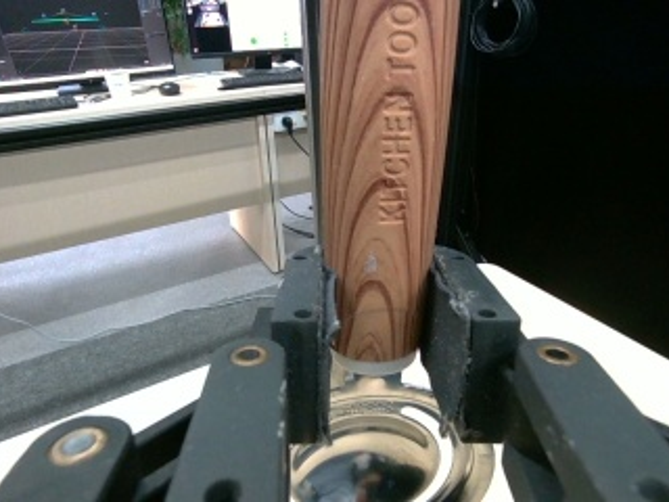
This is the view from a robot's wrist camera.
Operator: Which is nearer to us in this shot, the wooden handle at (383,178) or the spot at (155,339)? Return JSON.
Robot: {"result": "wooden handle at (383,178)"}
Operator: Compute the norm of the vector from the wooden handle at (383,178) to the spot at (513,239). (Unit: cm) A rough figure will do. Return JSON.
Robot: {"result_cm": 118}
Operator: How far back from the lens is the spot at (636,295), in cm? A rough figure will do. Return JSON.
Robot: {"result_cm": 95}
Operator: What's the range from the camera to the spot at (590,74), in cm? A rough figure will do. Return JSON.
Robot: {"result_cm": 91}
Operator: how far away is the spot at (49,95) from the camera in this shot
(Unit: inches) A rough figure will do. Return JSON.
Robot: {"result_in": 63}
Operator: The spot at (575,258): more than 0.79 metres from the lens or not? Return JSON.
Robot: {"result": true}
